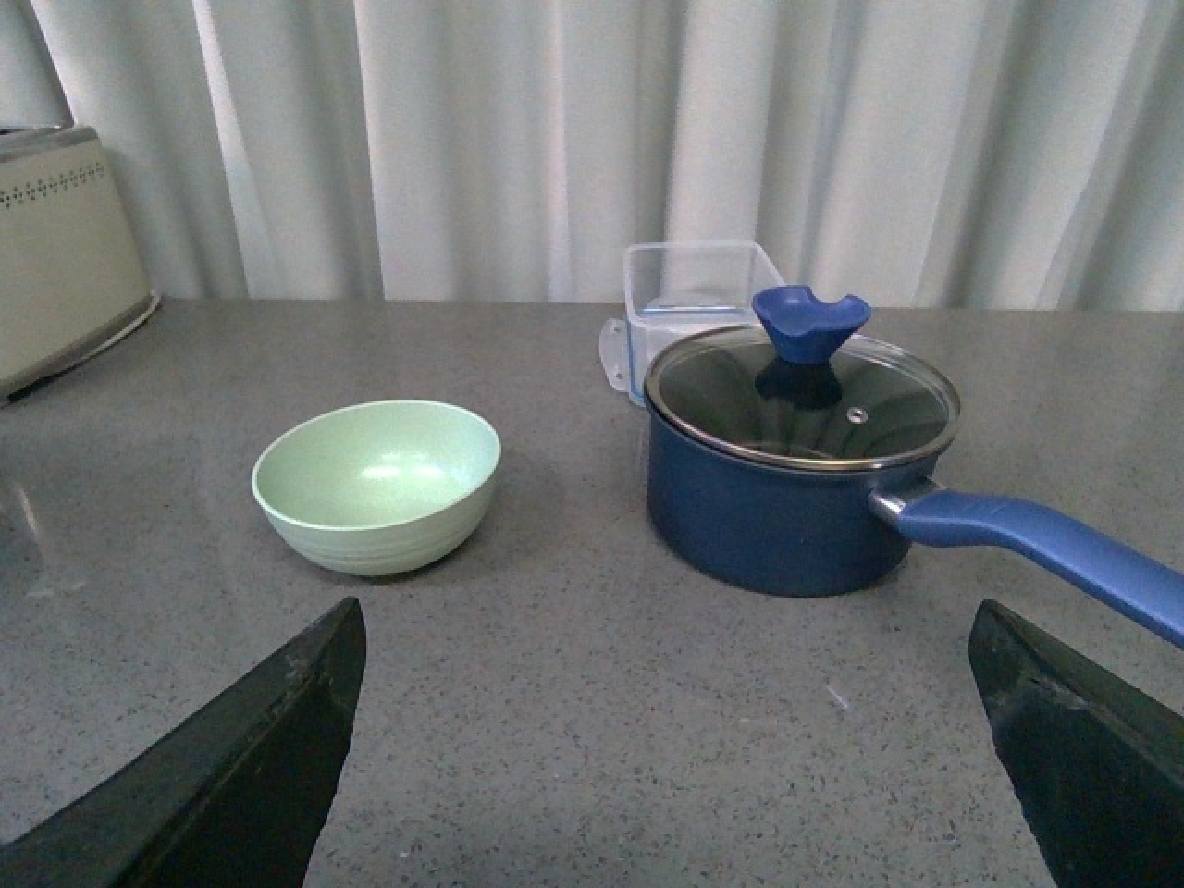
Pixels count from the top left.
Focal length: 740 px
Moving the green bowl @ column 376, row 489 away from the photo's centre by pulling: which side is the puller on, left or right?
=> left
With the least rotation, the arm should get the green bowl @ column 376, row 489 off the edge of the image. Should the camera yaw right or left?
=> right
